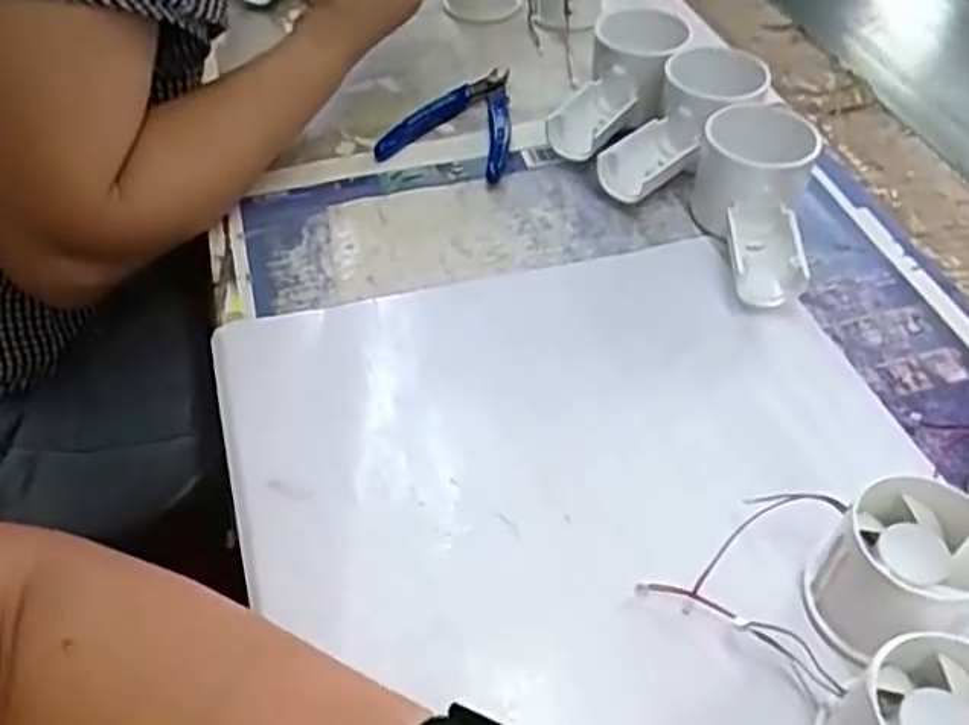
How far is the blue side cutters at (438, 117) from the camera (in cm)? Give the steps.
Opposite edges: (373, 147), (510, 146)
Real size ≈ 8.6 cm
Size in pixels = sqrt((510 - 373)^2 + (147 - 146)^2) = 137 px
Focal length ≈ 890 px
Depth = focal length * real size / size in pixels = 890 * 8.6 / 137 = 55.9 cm
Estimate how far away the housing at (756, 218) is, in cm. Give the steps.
Opposite edges: (769, 103), (749, 306)
Real size ≈ 10.7 cm
Size in pixels = sqrt((769 - 749)^2 + (306 - 103)^2) = 204 px
Depth = focal length * real size / size in pixels = 890 * 10.7 / 204 = 46.7 cm
